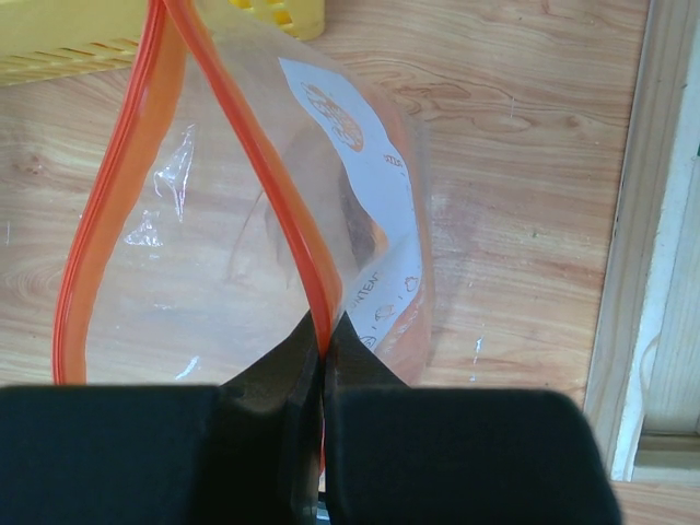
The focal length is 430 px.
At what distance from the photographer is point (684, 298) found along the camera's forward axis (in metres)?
0.34

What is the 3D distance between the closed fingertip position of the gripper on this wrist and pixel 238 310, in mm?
242

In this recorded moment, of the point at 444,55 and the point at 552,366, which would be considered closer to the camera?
the point at 444,55

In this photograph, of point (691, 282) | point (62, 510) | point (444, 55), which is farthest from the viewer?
point (691, 282)

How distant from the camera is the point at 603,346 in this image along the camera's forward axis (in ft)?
1.14

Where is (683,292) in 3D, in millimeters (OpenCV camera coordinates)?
(273, 27, 341)

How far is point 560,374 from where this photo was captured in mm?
370

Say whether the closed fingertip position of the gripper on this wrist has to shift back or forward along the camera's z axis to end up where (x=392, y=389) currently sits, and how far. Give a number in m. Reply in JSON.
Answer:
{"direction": "back", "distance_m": 0.115}

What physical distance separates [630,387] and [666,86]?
8.36 inches

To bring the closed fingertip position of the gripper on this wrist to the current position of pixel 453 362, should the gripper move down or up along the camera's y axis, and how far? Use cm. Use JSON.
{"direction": "down", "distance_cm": 7.1}

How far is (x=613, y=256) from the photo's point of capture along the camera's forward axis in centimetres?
33.7

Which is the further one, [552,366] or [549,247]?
[552,366]

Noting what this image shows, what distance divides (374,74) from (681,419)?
15.47 inches

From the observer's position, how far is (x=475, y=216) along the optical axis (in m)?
0.34

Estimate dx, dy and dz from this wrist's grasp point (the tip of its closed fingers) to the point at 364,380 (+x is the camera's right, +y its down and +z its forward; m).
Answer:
(0.010, 0.004, -0.066)

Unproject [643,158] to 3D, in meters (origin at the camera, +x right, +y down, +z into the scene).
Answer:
(0.213, -0.073, 0.301)

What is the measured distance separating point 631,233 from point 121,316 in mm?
426

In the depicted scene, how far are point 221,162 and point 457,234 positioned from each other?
20.0 cm

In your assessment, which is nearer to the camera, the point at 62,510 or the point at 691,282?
the point at 62,510

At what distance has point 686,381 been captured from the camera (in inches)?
14.18

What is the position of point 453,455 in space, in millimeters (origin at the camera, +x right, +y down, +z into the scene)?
(8, 14, 30)

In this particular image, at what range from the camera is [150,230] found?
1.181 feet

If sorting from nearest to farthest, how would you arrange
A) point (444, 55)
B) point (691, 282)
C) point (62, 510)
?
point (62, 510), point (444, 55), point (691, 282)

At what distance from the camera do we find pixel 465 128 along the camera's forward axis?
1.069 ft

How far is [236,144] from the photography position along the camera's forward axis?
0.34 meters

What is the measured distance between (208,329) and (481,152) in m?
0.28

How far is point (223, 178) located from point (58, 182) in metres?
0.14
